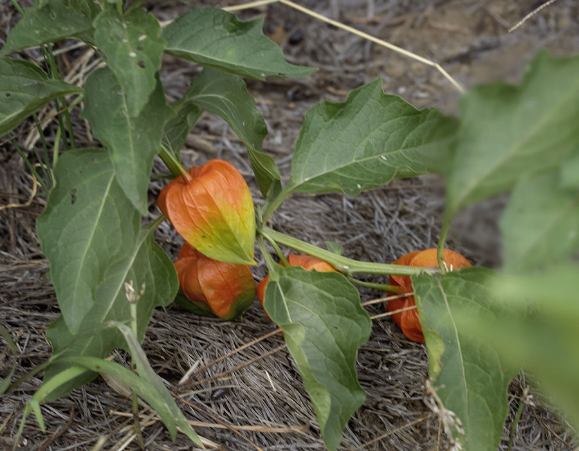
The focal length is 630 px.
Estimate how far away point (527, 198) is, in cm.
16.6
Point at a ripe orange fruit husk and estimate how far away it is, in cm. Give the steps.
Position in the image: (406, 287)
Endpoints: (399, 326), (436, 249)
Apparent span = √((436 − 399)² + (326 − 249)²) = 85 px
Actual span ≈ 4.3 cm
Distance = focal length × actual span ÷ apparent span = 630 × 4.3 ÷ 85 = 31.9 cm
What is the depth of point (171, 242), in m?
0.377
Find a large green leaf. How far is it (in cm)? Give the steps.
Position in the image: (85, 230)
Endpoints: (74, 333), (93, 149)
Apparent span = √((93 − 74)² + (333 − 149)²) = 185 px
Actual span ≈ 7.6 cm
Distance = focal length × actual span ÷ apparent span = 630 × 7.6 ÷ 185 = 25.9 cm
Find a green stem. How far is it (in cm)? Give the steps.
Position in the image: (342, 260)
Endpoints: (257, 231), (436, 272)
Apparent span = √((436 − 257)² + (272 − 231)²) = 184 px
Actual span ≈ 8.9 cm
Distance = focal length × actual span ÷ apparent span = 630 × 8.9 ÷ 184 = 30.5 cm
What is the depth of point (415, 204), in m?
0.422
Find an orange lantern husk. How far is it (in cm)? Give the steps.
Position in the image: (213, 212)
Endpoints: (183, 177), (253, 264)
Apparent span = √((253 − 183)² + (264 − 177)²) = 112 px
Actual span ≈ 4.9 cm
Distance = focal length × actual span ÷ apparent span = 630 × 4.9 ÷ 112 = 27.6 cm
